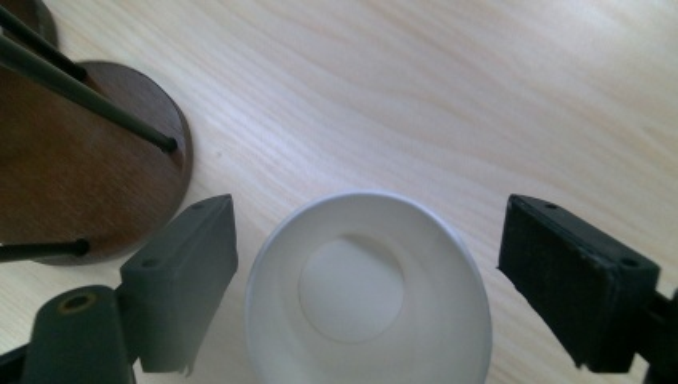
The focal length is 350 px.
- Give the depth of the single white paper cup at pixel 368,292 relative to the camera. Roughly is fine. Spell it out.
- one hundred seventy-three millimetres
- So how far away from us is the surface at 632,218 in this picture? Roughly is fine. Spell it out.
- one hundred eighty-four millimetres
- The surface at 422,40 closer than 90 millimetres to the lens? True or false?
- false
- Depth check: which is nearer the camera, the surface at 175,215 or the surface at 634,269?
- the surface at 634,269
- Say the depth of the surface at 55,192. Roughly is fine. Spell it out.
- one hundred sixty-nine millimetres
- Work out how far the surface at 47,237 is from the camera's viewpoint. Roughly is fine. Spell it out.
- one hundred sixty-six millimetres
